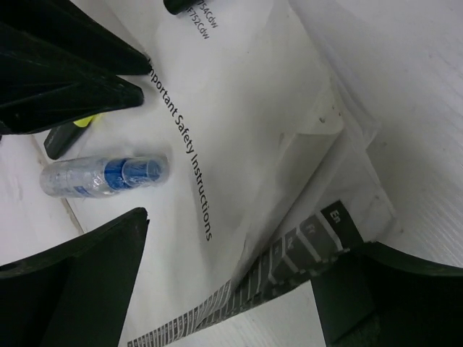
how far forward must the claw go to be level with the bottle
5.0 centimeters

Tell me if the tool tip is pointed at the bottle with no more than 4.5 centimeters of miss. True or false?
false

